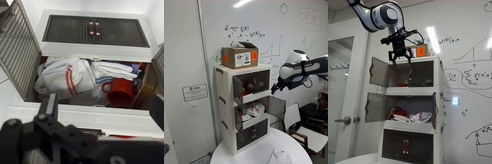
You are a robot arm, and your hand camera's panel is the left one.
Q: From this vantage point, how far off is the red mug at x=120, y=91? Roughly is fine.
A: About 57 cm.
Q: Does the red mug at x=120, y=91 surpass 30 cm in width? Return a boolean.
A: False
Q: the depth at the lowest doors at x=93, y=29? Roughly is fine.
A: About 65 cm.
